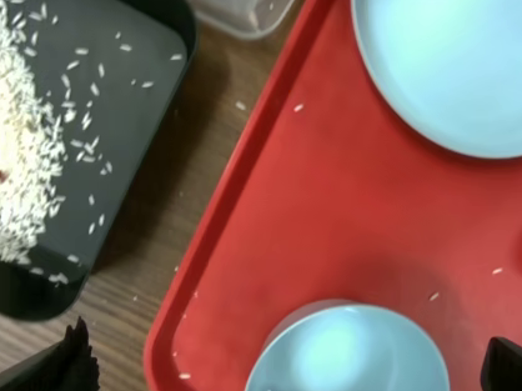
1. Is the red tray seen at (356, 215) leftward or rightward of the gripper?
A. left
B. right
B
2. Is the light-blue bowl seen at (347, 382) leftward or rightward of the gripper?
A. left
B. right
B
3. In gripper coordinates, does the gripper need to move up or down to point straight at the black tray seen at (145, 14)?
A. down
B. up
B
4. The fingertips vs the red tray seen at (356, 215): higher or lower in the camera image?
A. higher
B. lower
B
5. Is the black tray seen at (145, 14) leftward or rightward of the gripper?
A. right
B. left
B
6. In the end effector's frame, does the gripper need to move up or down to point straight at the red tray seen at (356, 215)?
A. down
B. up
A
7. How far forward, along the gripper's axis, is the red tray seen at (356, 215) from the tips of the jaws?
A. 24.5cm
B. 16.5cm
B
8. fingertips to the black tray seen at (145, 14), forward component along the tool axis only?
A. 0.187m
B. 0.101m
A
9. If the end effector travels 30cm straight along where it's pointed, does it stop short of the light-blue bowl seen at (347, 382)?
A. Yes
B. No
B
